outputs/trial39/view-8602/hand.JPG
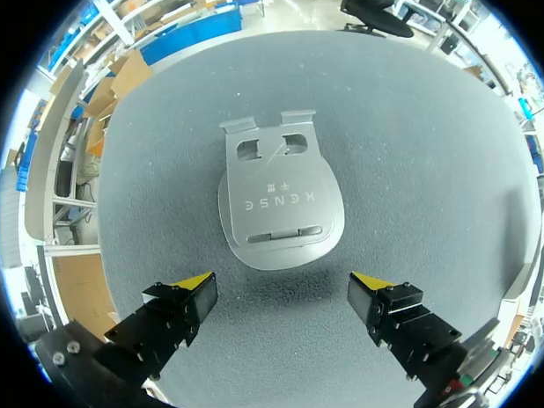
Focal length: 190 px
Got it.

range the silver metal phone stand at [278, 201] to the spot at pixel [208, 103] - 119 millimetres
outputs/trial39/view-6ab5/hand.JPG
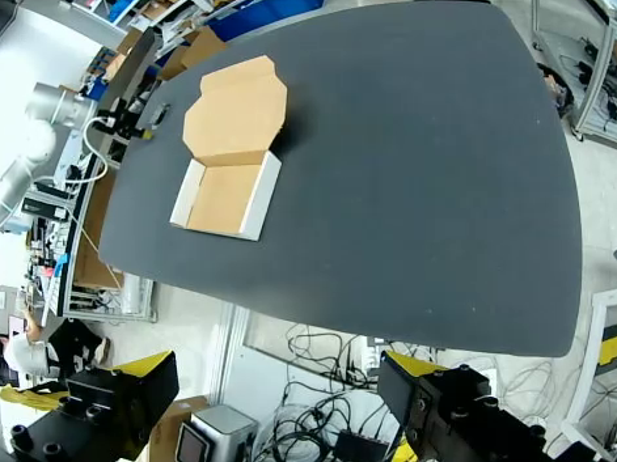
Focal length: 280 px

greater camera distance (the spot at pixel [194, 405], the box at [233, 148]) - the spot at pixel [194, 405]
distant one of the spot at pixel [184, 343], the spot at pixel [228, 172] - the spot at pixel [184, 343]
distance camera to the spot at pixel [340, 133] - 419 millimetres
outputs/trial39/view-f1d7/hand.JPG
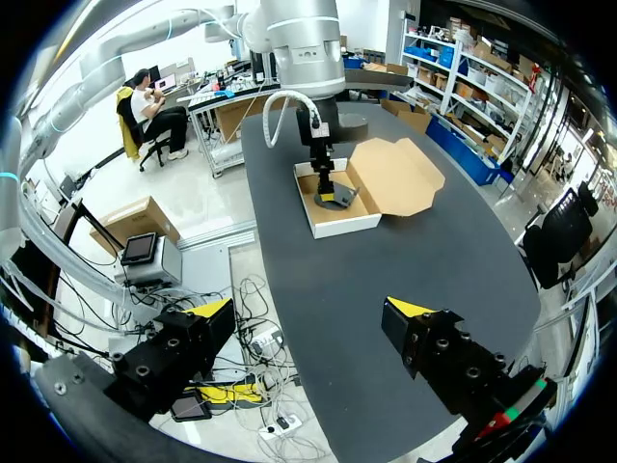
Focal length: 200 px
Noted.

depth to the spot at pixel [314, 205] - 458 millimetres
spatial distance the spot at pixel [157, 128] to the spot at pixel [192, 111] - 1173 millimetres
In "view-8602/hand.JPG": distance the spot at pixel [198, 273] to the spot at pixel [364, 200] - 136 millimetres
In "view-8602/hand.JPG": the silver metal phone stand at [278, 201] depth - 107 millimetres
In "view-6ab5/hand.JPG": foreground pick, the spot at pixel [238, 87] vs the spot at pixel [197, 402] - the spot at pixel [238, 87]
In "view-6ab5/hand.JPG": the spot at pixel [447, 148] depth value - 337 millimetres
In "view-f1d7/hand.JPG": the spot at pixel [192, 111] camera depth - 1087 millimetres
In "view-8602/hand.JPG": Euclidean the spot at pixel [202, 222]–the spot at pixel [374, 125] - 162 millimetres
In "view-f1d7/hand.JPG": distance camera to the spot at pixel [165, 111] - 1641 millimetres
